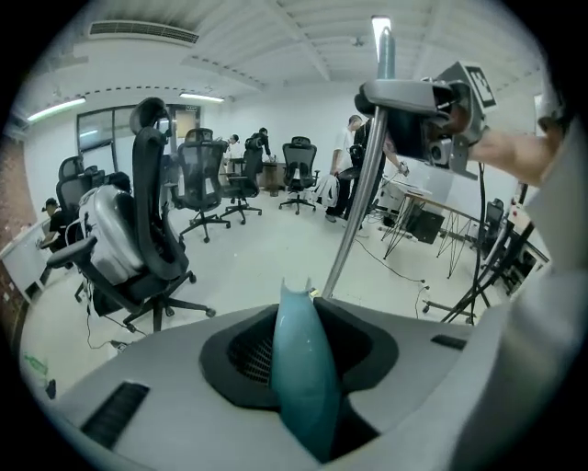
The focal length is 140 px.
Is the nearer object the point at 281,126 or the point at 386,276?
the point at 386,276

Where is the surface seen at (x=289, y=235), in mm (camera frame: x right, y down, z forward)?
(-66, 49, 1658)

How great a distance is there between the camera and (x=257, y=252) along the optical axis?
1339 millimetres

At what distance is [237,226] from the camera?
1.76 m

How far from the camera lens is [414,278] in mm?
1090

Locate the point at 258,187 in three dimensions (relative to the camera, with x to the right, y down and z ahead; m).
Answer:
(-0.539, -0.658, 1.943)

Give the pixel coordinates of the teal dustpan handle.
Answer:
[301, 367]

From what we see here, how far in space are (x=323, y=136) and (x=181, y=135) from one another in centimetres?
380.7

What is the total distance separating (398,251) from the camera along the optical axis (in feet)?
4.88

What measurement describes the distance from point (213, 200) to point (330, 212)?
5.460ft

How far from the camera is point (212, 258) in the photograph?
1.20m

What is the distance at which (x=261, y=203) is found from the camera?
8.521 feet

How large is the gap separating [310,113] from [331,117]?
473 mm

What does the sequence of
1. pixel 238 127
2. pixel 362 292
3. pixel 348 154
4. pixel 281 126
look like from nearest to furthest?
pixel 362 292, pixel 348 154, pixel 281 126, pixel 238 127

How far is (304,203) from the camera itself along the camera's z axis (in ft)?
8.08

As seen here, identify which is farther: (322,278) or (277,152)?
(277,152)

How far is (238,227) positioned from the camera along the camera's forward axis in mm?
1739

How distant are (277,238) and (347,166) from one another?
4.118 feet
